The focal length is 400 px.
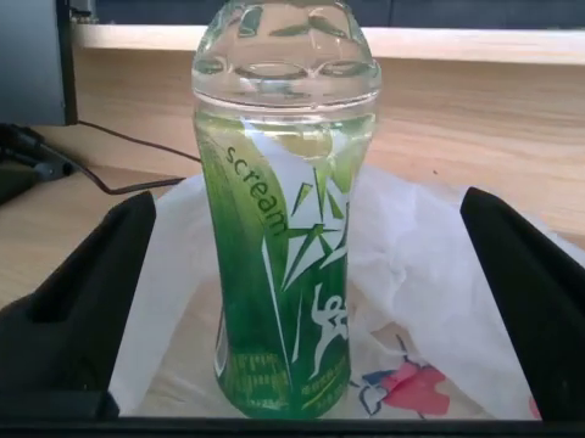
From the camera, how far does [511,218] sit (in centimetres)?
10.2

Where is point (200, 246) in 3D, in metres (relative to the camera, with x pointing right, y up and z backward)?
(-0.051, -0.015, -0.219)

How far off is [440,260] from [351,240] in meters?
0.06

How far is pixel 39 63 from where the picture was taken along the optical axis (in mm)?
305

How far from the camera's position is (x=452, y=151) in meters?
0.38

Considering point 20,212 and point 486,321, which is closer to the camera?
point 486,321

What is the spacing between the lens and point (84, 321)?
0.07 m

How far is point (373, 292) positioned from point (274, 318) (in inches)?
4.38

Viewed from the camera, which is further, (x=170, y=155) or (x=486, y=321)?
(x=170, y=155)

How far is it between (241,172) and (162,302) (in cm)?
10.5

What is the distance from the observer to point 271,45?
114 millimetres

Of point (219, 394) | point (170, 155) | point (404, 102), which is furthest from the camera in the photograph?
point (170, 155)

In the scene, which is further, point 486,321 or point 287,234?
point 486,321

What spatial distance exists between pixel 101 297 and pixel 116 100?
44.6cm

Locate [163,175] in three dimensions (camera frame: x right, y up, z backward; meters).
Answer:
(-0.154, 0.052, -0.478)

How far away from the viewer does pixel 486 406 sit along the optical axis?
209 mm

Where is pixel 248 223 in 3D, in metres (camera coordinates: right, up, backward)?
(-0.015, -0.001, -0.139)

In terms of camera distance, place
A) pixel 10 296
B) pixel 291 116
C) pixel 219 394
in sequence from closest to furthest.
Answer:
pixel 291 116
pixel 219 394
pixel 10 296

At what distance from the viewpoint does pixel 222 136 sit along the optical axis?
12.7 cm

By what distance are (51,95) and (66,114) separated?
17mm

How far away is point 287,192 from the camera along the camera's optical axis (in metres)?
0.13

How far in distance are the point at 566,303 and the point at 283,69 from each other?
0.293 ft

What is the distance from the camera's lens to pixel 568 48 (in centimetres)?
23.3
